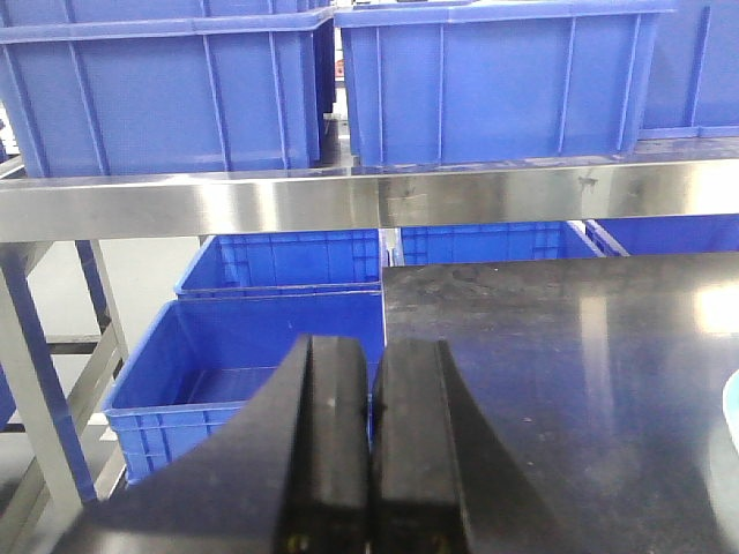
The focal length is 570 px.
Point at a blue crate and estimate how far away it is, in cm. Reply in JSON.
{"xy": [209, 352], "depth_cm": 110.6}
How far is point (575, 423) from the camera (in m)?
0.39
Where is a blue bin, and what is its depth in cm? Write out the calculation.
Location: (455, 81)
Edges: (346, 86), (646, 75)
Size in pixels = √((646 - 346)² + (86 - 75)²) = 300 px
Actual size ≈ 32.6 cm
Distance = focal length · actual size / size in pixels = 570 · 32.6 / 300 = 61.9 cm
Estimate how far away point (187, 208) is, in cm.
59.5
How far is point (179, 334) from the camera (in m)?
1.07
